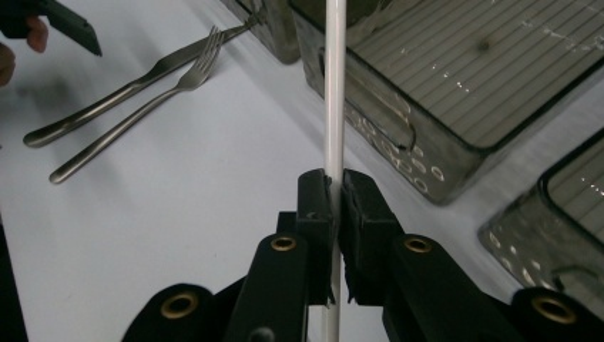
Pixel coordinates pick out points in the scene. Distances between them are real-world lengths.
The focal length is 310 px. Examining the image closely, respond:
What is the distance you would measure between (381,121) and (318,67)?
0.064 meters

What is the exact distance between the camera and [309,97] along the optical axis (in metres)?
0.256

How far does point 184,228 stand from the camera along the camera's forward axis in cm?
22.4

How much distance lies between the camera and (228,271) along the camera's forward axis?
8.08 inches

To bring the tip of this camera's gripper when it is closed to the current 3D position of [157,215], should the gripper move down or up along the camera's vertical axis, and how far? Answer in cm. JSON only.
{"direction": "down", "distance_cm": 2.7}

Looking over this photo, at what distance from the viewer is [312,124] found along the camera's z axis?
9.61 inches

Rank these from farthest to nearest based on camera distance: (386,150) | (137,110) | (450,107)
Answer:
1. (137,110)
2. (450,107)
3. (386,150)

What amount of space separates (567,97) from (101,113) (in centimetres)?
34.4

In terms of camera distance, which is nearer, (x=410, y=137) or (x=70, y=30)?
(x=410, y=137)

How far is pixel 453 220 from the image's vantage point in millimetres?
196

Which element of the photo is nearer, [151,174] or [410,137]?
[410,137]

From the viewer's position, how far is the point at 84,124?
0.934 ft

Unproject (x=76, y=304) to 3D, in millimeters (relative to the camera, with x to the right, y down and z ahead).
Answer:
(-156, 92, 213)

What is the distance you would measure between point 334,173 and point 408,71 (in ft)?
0.623

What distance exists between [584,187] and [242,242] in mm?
220

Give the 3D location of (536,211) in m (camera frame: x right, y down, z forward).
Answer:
(0.099, 0.017, 0.129)

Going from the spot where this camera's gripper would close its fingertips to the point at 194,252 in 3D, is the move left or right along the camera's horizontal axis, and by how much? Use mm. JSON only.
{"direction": "left", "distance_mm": 83}

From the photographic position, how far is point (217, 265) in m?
0.208

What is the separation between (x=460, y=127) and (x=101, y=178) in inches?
11.23

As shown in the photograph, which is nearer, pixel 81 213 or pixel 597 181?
pixel 597 181

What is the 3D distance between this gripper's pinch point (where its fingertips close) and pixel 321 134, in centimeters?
13.1

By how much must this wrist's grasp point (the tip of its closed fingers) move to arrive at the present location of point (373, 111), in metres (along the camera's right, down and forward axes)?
(0.036, -0.043, 0.078)

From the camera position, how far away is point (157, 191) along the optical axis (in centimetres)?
24.1

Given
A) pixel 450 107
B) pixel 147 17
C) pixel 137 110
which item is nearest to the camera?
pixel 450 107

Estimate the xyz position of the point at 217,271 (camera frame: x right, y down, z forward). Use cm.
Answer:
(-5.6, 6.7, 20.6)

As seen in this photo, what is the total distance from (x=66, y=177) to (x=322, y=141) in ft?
0.716

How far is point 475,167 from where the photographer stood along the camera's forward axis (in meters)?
0.147
